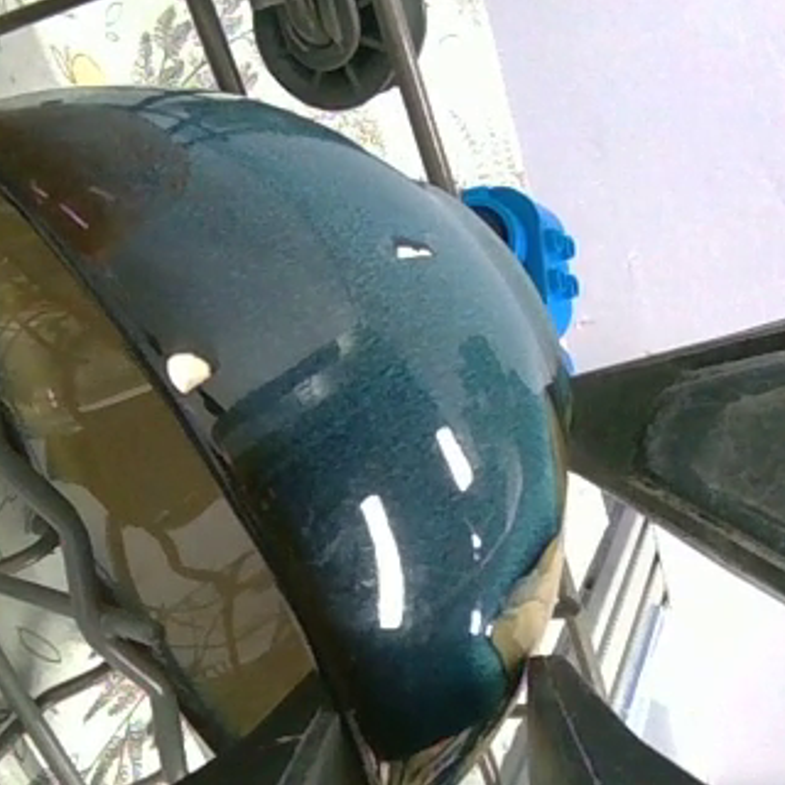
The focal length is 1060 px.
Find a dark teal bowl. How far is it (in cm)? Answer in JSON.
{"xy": [280, 383], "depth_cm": 11.2}
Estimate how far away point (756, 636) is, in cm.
70.5
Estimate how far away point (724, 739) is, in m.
0.758
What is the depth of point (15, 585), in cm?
19.1
